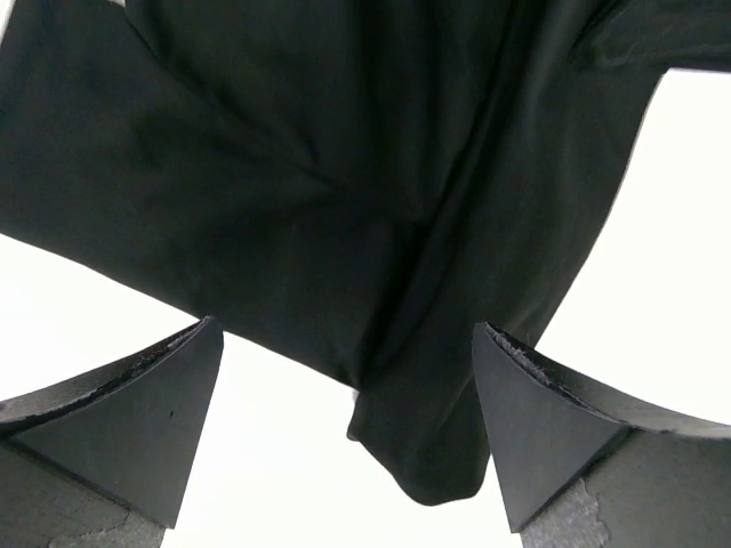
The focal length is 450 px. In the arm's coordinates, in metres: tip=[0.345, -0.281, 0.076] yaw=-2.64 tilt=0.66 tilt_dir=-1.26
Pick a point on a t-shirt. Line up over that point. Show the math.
T-shirt: at (343, 170)
Spot straight below the gripper: (334, 288)
Offset right in the picture ≈ 0.003 m
Offset up in the picture ≈ 0.052 m
Picture right, in the arm's axes = (cos(yaw), sin(yaw)) = (cos(-2.64), sin(-2.64)) = (-0.877, -0.481)
Picture up, in the arm's axes = (-sin(yaw), cos(yaw)) = (0.481, -0.877)
Move = offset right × picture right + offset up × picture up = 0.003 × (-0.877, -0.481) + 0.052 × (0.481, -0.877) = (0.022, -0.047) m
New position = tip + move = (0.345, -0.281) + (0.022, -0.047) = (0.367, -0.328) m
Length of the move = √(0.022² + (-0.047)²) = 0.052 m
Lined up to begin with (within 0.02 m)? 0.052 ≥ 0.02, so no
